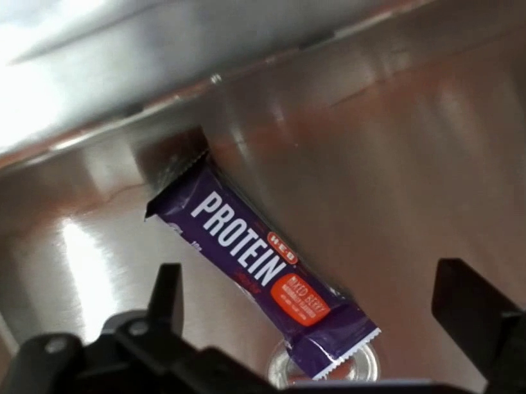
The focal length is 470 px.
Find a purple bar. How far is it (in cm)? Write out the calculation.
Pixel: (325, 326)
Edge pixels: (173, 181), (349, 356)
Span in the image = √((349 - 173)² + (356 - 181)²) = 248 px
Real span ≈ 13.7 cm
Depth = focal length × real span / span in the image = 470 × 13.7 / 248 = 26.0 cm
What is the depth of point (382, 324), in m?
0.28
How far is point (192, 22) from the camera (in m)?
0.13
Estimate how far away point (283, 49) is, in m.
0.13
